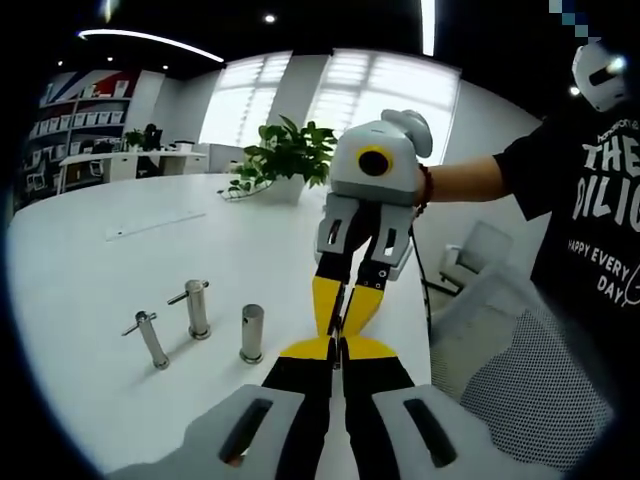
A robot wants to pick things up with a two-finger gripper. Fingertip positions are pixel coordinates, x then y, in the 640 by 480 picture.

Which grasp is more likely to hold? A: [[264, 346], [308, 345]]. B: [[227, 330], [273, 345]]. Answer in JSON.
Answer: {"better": "B", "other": "finger_hits_object"}

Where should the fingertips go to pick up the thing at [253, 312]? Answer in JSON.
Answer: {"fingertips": [[230, 331], [273, 336]]}

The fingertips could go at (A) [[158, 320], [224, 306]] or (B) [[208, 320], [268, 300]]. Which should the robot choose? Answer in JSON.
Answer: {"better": "A", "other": "finger_hits_object"}

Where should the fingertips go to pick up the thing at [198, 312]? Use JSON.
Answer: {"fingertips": [[161, 321], [219, 302]]}

